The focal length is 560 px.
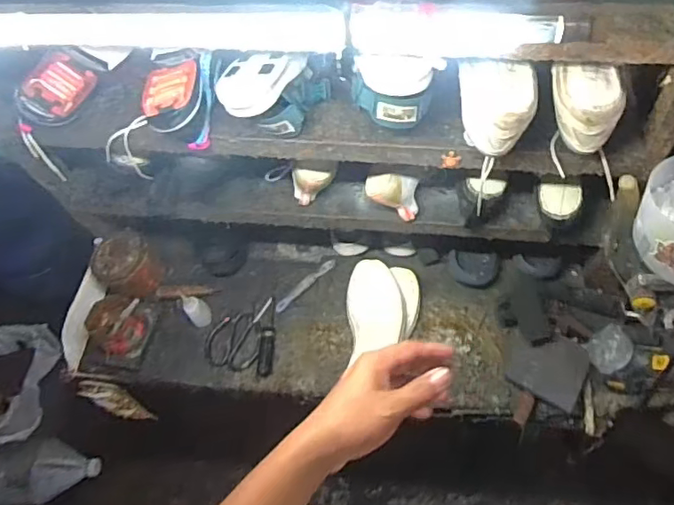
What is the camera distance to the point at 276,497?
478mm

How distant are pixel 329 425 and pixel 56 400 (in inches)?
51.86

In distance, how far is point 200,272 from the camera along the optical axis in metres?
1.14

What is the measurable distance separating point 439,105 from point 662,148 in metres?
0.28

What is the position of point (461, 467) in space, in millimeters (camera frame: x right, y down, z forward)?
(319, 532, 1468)

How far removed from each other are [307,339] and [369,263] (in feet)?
0.59

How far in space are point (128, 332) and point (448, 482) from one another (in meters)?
0.87

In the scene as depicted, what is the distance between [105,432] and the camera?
160.5 cm

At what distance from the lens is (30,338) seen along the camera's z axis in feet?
5.24

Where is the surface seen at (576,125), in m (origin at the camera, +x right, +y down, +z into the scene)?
(0.280, -0.148, 0.619)

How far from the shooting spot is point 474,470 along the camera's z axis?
1456 millimetres

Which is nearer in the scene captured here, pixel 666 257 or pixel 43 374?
pixel 666 257

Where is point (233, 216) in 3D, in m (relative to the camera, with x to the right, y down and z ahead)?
(-0.177, -0.068, 1.003)

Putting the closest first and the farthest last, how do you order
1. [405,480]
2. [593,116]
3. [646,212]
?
1. [593,116]
2. [646,212]
3. [405,480]

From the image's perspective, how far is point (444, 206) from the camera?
3.027ft

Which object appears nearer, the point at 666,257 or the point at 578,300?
the point at 666,257

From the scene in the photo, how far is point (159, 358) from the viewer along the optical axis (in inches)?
43.72

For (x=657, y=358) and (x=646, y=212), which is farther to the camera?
(x=657, y=358)

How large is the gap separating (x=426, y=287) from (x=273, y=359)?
1.003 ft

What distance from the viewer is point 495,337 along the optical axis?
3.255 ft

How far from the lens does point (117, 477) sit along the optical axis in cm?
161.8

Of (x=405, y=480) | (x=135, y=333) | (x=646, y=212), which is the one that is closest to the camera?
(x=646, y=212)

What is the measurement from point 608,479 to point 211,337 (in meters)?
1.02
